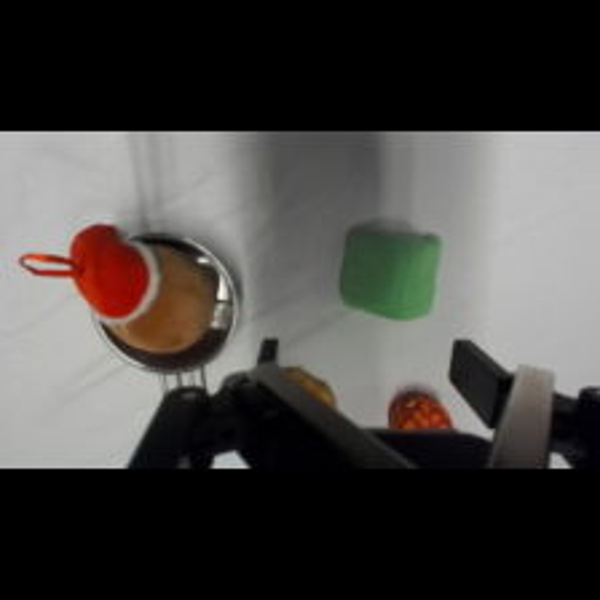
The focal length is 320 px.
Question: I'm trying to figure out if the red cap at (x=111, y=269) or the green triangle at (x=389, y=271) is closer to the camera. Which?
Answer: the red cap

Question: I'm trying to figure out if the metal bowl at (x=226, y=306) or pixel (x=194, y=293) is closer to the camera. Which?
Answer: pixel (x=194, y=293)

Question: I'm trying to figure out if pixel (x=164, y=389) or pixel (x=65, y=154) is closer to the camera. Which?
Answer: pixel (x=65, y=154)

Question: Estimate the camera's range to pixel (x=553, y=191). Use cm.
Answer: approximately 33.0 centimeters

